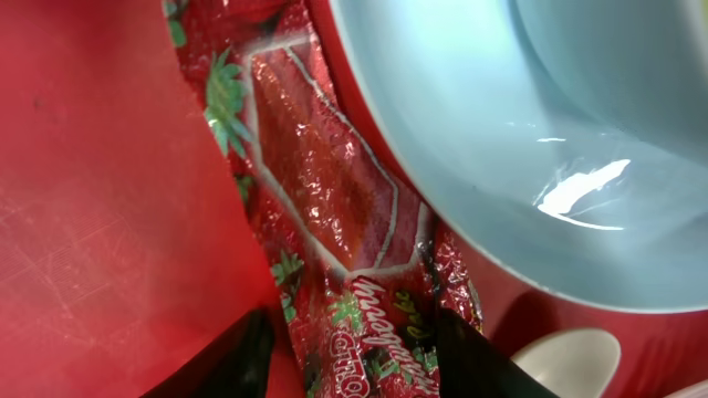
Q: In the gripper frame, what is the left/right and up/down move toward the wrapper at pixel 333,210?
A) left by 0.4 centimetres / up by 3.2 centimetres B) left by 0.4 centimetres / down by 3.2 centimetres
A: A
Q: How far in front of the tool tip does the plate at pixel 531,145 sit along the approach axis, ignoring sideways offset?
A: 2.4 centimetres
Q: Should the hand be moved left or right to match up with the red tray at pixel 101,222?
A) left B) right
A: A
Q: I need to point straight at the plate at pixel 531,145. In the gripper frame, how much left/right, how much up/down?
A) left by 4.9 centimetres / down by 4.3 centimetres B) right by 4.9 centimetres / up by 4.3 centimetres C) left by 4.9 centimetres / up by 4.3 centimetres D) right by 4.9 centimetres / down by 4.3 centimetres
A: B
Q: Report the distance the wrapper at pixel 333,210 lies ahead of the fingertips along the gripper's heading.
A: 0.6 centimetres
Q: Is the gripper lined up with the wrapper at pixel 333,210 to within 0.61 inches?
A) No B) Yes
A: A
